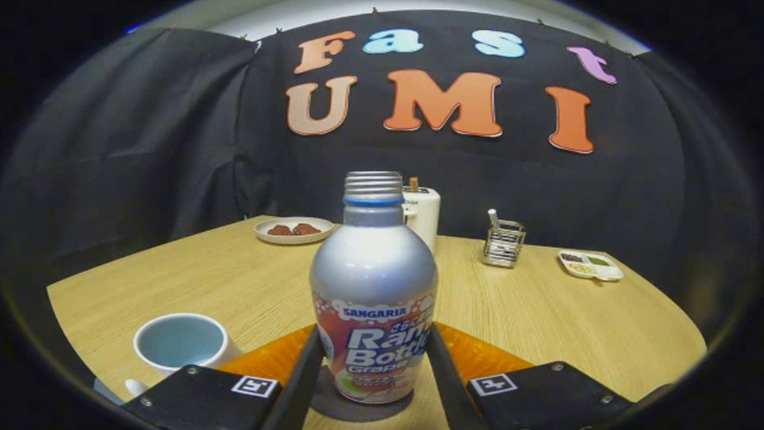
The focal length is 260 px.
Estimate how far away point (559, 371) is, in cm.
6.5
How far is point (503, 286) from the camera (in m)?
0.441
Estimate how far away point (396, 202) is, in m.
0.119
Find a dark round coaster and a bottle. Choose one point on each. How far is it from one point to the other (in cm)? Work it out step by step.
Dark round coaster: pixel (366, 414), depth ≈ 15.6 cm
Bottle: pixel (373, 267), depth ≈ 11.1 cm
Difference across the image ≈ 15.1 cm
Depth difference = 15.6 − 11.1 = 4.5 cm
Total distance = √(difference across the image² + depth difference²) = √(15.1² + 4.5²) = 15.8 cm
